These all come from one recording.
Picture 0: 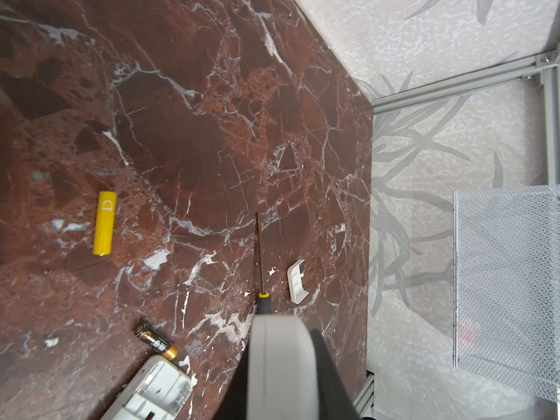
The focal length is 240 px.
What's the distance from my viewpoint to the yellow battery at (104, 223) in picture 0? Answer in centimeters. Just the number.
18
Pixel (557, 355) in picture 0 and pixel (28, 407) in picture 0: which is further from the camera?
pixel (557, 355) in picture 0
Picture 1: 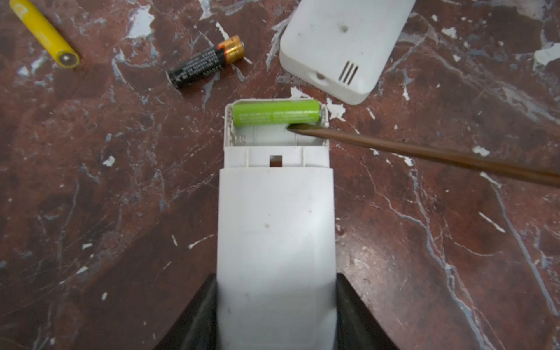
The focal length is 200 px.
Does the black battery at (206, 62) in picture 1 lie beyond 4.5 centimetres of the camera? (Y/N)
Y.
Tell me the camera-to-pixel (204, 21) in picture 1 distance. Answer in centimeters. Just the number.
12
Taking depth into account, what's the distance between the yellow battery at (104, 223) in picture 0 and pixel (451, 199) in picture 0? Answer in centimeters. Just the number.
69
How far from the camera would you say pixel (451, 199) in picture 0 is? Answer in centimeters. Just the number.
58
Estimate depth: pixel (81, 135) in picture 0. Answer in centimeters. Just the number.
17
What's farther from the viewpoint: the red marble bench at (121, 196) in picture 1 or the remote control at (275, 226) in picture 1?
red marble bench
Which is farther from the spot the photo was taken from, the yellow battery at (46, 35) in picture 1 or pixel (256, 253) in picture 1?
yellow battery at (46, 35) in picture 1
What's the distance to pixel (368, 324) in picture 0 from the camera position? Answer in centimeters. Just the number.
68
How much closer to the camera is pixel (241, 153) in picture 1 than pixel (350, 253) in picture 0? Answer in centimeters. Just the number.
45
